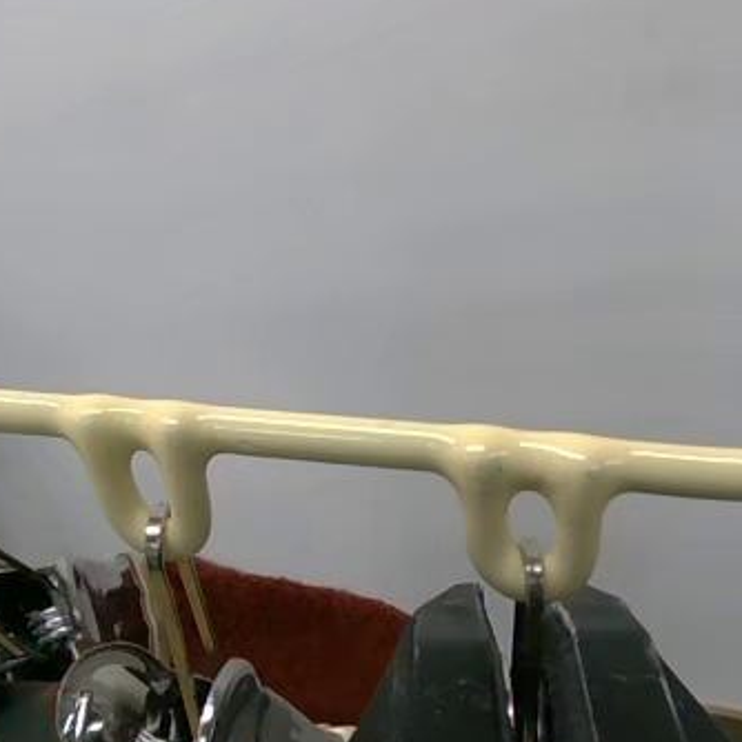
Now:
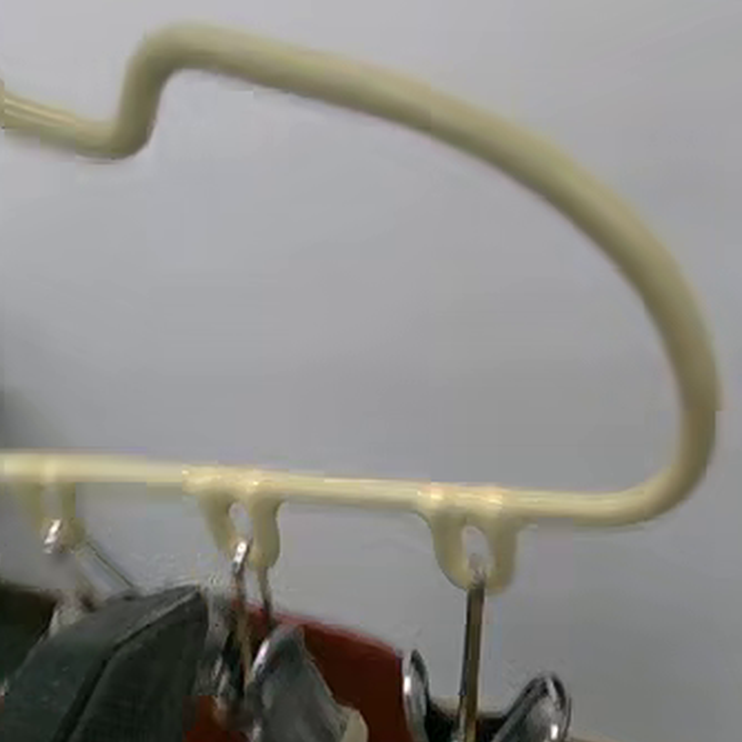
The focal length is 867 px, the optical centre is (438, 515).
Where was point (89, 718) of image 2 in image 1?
on the gripper
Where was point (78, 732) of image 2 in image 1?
on the gripper
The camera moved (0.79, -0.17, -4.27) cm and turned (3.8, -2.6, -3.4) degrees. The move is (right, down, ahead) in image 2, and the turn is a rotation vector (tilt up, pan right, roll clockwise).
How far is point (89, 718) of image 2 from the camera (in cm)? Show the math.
In image 1: it moves with the camera, so can't triangulate
Depth by eye ≈ 7.1 cm
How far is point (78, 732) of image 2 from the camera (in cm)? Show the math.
In image 1: it moves with the camera, so can't triangulate
Depth by eye ≈ 6.9 cm
